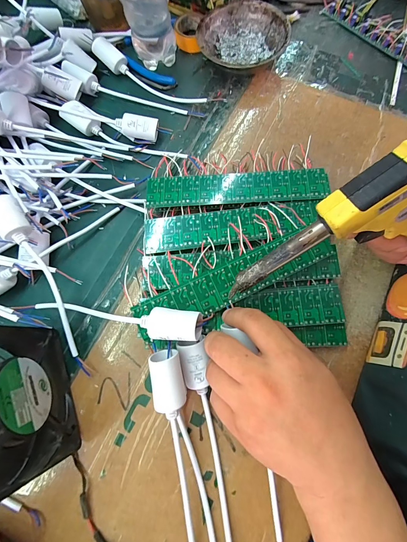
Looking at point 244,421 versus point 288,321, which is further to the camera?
point 288,321

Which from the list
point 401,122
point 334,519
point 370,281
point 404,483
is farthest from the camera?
point 401,122

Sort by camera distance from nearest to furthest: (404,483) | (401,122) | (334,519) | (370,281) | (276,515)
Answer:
(334,519), (404,483), (276,515), (370,281), (401,122)

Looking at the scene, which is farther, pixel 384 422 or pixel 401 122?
pixel 401 122

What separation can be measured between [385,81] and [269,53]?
6.79 inches

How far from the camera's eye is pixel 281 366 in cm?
19.3

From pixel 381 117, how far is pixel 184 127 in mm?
270

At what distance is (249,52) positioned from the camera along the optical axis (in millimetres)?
366

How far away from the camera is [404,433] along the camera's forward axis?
0.773ft

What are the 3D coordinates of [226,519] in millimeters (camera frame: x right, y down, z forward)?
(21, 217, 272)

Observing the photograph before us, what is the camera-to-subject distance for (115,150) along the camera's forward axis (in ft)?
1.163

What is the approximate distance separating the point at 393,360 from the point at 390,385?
0.021 meters

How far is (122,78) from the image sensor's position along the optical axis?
385mm

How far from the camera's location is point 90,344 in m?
0.317

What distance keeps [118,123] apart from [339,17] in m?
0.384

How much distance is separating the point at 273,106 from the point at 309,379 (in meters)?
0.346

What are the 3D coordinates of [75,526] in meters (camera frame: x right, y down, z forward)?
(-0.115, 0.229, 0.288)

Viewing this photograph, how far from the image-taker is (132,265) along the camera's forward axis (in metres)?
0.330

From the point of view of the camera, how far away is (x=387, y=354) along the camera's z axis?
25.0 centimetres

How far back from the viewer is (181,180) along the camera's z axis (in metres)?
0.311

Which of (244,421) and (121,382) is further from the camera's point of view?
(121,382)

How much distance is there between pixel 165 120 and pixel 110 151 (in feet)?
0.295

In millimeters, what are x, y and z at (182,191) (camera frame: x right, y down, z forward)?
(-24, -93, 308)
